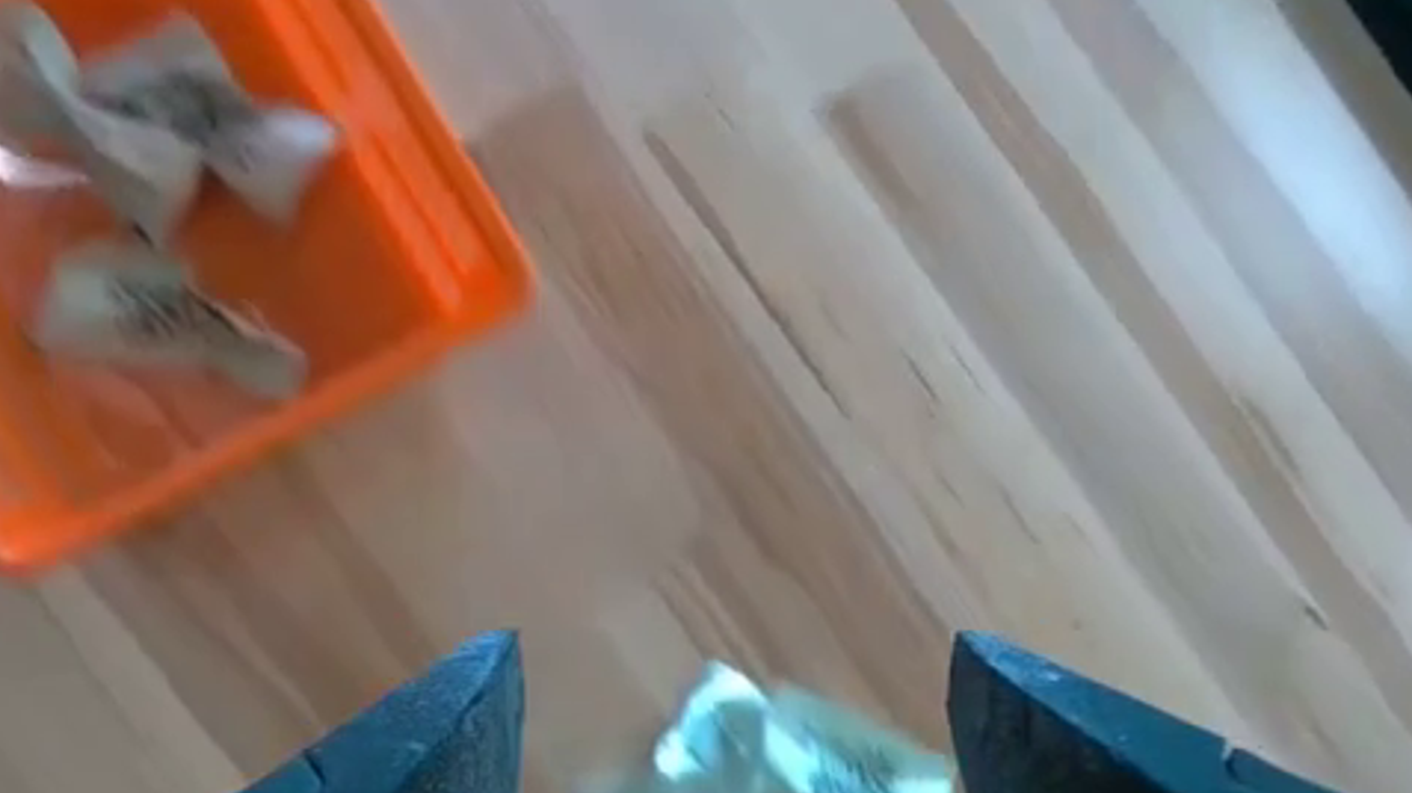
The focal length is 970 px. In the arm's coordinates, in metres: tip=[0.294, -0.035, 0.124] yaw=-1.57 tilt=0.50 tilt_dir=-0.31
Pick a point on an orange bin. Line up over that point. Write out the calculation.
Orange bin: pixel (60, 445)
Where the gripper would land: (609, 639)
Gap right in the image ~ -0.128 m
Gap up in the image ~ 0.044 m
Image right, in the arm's axes = (cos(yaw), sin(yaw)) = (cos(-1.57), sin(-1.57)) = (0.001, -1.000)
Image up, in the arm's axes = (-sin(yaw), cos(yaw)) = (1.000, 0.001)
Move = gap right * image right + gap up * image up = -0.128 * (0.001, -1.000) + 0.044 * (1.000, 0.001) = (0.044, 0.128) m
Goal = tip + move = (0.294, -0.035) + (0.044, 0.128) = (0.338, 0.093) m
Distance to move = sqrt(0.044**2 + 0.128**2) = 0.135 m
Lined up before the move (within 0.02 m)? 0.135 >= 0.02, so no
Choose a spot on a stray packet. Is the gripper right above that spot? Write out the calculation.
Stray packet: pixel (125, 312)
Where the gripper would land: (609, 639)
Gap right in the image ~ -0.115 m
Gap up in the image ~ 0.075 m
Image right, in the arm's axes = (cos(yaw), sin(yaw)) = (cos(-1.57), sin(-1.57)) = (0.001, -1.000)
Image up, in the arm's axes = (-sin(yaw), cos(yaw)) = (1.000, 0.001)
Move = gap right * image right + gap up * image up = -0.115 * (0.001, -1.000) + 0.075 * (1.000, 0.001) = (0.075, 0.115) m
Goal = tip + move = (0.294, -0.035) + (0.075, 0.115) = (0.369, 0.080) m
Distance to move = sqrt(0.075**2 + 0.115**2) = 0.137 m
Lined up (within 0.02 m)? 0.137 >= 0.02, so no
